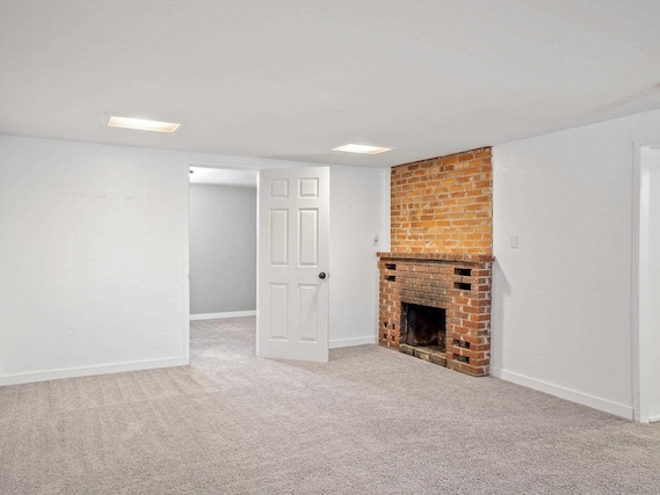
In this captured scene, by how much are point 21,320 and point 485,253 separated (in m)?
4.40

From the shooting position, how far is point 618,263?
3.76m

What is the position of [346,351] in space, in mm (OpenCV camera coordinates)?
(189, 1225, 5875)

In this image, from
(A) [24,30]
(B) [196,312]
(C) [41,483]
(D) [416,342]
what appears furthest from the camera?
(B) [196,312]

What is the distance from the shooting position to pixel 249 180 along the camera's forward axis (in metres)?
7.84

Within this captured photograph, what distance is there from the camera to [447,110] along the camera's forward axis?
3.57 meters

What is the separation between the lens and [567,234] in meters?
4.13

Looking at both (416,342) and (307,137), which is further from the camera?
(416,342)

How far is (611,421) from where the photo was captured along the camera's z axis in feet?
11.9

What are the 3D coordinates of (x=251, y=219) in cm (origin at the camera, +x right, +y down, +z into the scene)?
(-138, -49, 873)

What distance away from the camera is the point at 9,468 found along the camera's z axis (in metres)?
2.76

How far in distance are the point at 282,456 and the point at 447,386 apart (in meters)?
1.98

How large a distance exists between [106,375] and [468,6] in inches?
175

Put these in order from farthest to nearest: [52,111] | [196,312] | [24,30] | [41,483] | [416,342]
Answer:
[196,312] > [416,342] > [52,111] > [41,483] > [24,30]

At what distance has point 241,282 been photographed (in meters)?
8.66

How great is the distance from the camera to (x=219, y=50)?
2429 mm

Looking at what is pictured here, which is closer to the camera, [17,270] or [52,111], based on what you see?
[52,111]

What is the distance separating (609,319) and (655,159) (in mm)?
1217

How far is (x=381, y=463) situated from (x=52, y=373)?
3.33 m

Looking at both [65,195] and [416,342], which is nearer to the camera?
[65,195]

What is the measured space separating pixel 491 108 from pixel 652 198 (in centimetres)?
136

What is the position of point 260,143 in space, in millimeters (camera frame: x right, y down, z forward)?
(-670, -1004, 4795)

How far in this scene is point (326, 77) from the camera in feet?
9.30
